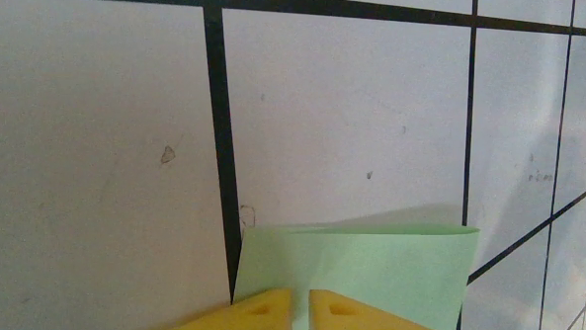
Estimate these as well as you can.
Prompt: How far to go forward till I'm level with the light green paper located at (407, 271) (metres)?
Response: 0.028m

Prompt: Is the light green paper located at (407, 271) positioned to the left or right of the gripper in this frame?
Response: right

